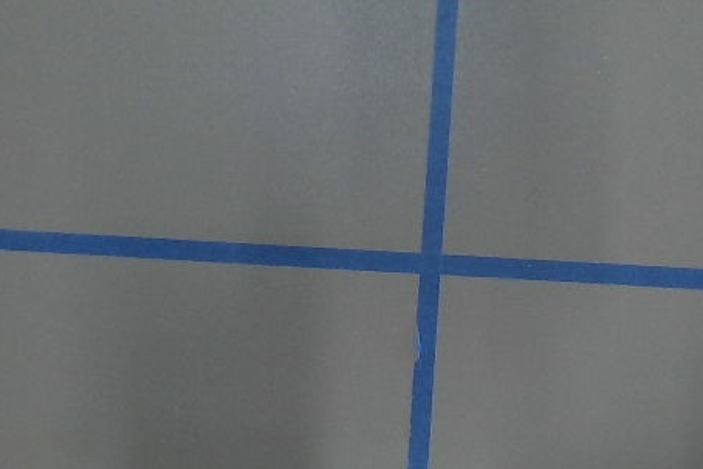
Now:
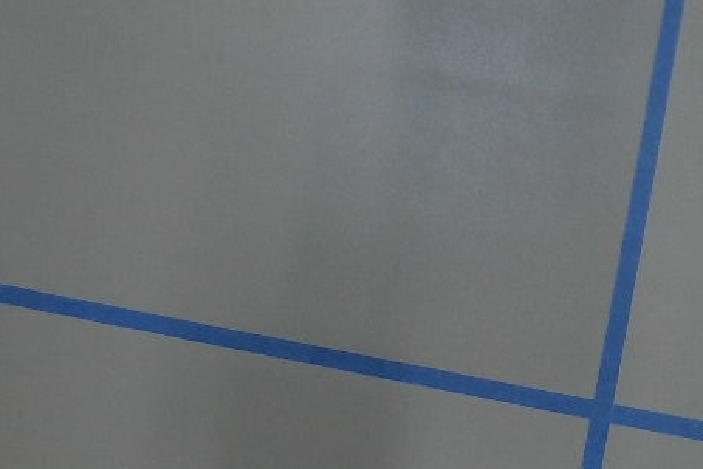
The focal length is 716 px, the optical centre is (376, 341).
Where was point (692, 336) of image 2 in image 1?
[514, 174]
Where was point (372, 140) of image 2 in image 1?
[155, 8]
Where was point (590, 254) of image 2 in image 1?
[400, 102]
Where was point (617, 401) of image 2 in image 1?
[444, 251]
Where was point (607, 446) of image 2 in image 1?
[440, 300]
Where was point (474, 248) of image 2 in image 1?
[278, 111]
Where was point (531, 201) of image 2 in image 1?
[332, 54]
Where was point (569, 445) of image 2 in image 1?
[400, 303]
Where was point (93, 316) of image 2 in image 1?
out of view
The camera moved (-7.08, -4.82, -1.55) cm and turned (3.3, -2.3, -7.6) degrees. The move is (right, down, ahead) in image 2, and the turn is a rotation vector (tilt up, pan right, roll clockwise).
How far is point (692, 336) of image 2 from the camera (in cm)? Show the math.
Match in image 1: (514, 174)
Lens distortion: small
Corrected for the turn = (514, 174) rotated by (-3.3, 2.3, 7.6) degrees = (560, 237)
Parallax in x = 560 − 692 = -132 px
Pixels from centre = 560 − 376 = 184 px
Depth = (focal length × move right − pixels from centre × move ahead) / parallax = (716 × (-7.08) − 184 × (-1.55)) / (-132) = (-5069.28 − (-285.2)) / (-132) = -4784.08 / (-132) = 36.2 cm
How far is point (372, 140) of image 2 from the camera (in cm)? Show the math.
Match in image 1: (155, 8)
Lens distortion: small
Corrected for the turn = (155, 8) rotated by (-3.3, 2.3, 7.6) degrees = (233, 37)
Parallax in x = 233 − 372 = -139 px
Pixels from centre = 233 − 376 = -143 px
Depth = (focal length × move right − pixels from centre × move ahead) / parallax = (716 × (-7.08) − (-143) × (-1.55)) / (-139) = (-5069.28 − 221.65) / (-139) = -5290.93 / (-139) = 38.1 cm
